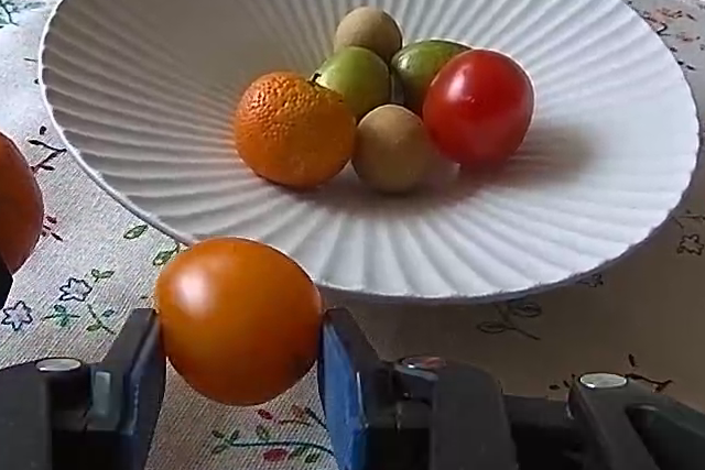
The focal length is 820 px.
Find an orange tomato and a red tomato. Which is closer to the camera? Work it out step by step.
Orange tomato: at (236, 305), depth: about 13.1 cm
Red tomato: at (480, 97), depth: about 23.3 cm
Depths: 13.1 < 23.3
Closer: orange tomato
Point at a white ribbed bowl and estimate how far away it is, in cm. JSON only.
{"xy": [175, 22], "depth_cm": 28.8}
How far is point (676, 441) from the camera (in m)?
0.074
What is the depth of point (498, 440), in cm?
7.9
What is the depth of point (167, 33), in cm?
28.2
